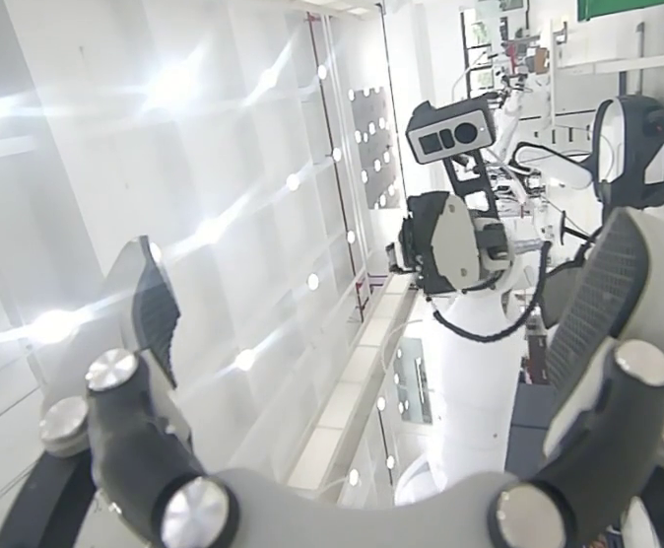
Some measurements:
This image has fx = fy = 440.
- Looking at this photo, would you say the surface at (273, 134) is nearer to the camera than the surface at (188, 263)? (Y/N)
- N.
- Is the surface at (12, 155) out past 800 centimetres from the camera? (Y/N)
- N.
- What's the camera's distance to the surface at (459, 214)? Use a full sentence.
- The distance between the camera and the surface at (459, 214) comes out to 32 centimetres.
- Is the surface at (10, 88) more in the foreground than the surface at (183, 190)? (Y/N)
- Y.
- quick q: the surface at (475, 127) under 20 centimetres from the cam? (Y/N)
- N.
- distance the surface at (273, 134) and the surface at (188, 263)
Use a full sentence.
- Between the surface at (273, 134) and the surface at (188, 263), the distance is 247 centimetres.
